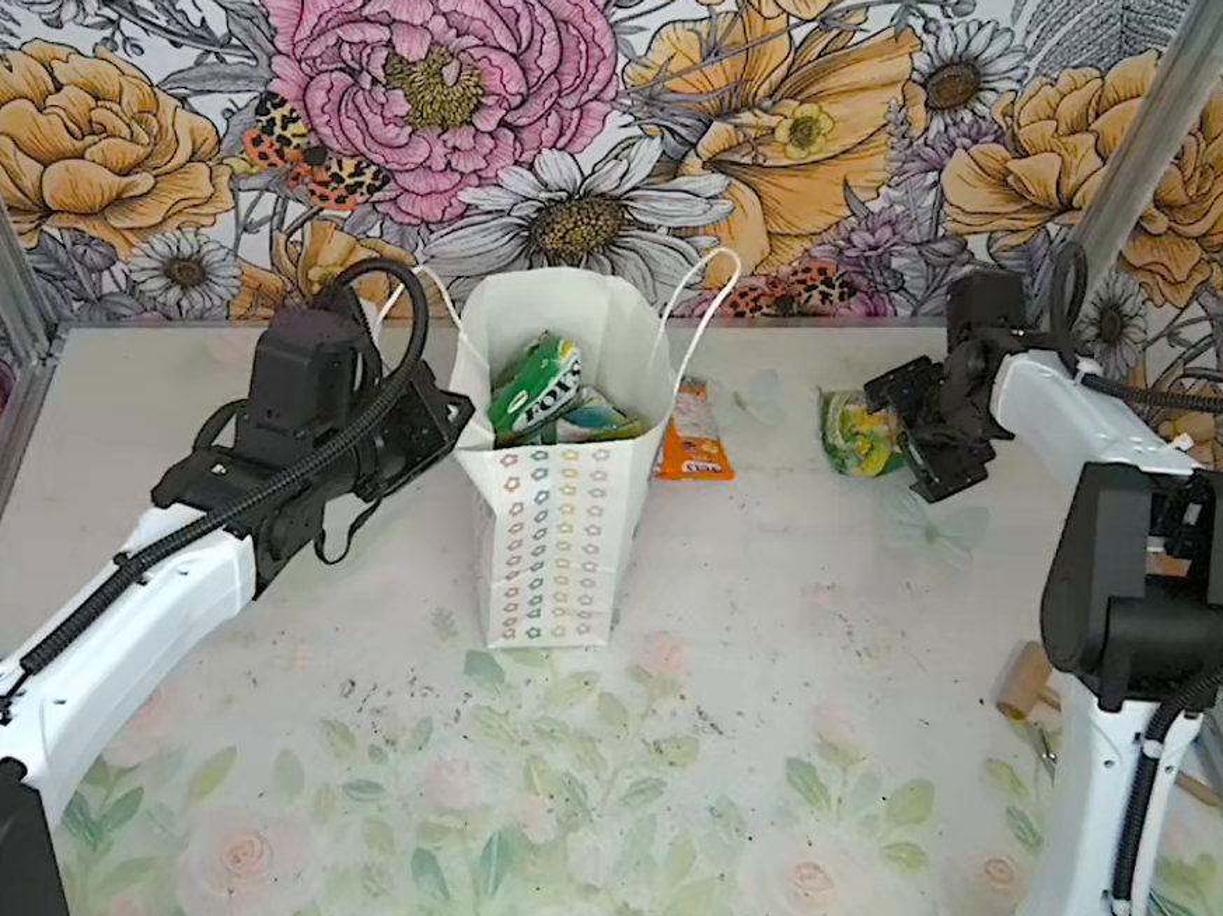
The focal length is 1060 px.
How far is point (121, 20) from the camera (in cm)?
98.5
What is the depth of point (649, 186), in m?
1.130
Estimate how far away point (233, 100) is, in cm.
105.2
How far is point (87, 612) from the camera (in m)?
0.515
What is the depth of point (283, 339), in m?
0.625
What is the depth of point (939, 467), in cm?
95.9
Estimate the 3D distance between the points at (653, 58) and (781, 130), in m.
0.158
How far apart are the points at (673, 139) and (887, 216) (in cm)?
26.6
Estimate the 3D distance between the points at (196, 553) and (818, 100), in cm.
78.9
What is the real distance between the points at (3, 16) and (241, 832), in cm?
76.2
